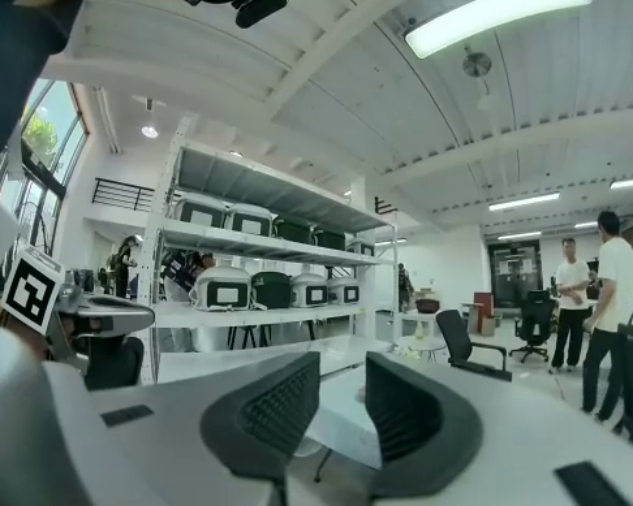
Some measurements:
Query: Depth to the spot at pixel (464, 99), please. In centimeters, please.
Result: roughly 123.5 centimeters
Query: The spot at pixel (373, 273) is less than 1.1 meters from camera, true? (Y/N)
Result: N
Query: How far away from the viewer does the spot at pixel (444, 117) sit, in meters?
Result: roughly 1.518 meters
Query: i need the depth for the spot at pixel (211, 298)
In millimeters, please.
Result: roughly 997 millimeters
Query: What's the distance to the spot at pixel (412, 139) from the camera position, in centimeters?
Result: roughly 195.2 centimeters
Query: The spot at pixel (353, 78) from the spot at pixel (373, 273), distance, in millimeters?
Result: roughly 2041 millimeters
